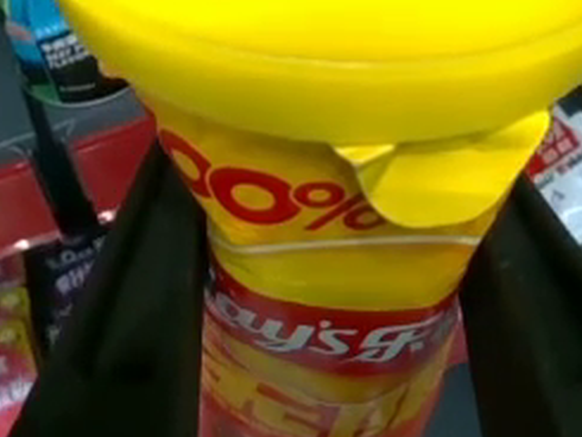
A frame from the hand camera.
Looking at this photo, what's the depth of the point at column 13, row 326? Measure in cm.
The camera is 69.8 centimetres from the point at column 13, row 326.

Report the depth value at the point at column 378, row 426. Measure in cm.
It's roughly 12.2 centimetres from the lens.

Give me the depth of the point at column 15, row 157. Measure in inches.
I'd say 12.7 inches.

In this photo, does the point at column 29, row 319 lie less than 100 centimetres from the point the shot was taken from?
Yes

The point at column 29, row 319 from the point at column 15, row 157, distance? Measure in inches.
It comes to 17.3 inches.

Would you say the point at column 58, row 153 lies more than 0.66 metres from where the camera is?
No

